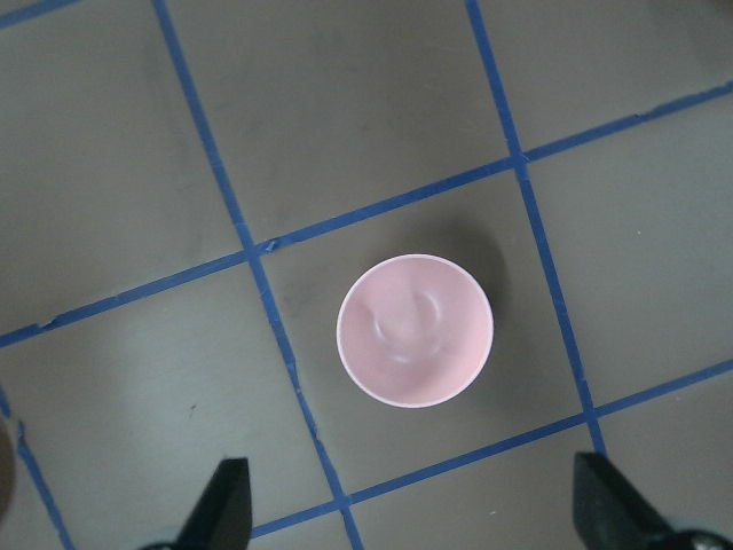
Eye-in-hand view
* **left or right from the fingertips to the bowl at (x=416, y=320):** right
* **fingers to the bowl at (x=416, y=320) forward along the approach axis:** 28.4 centimeters
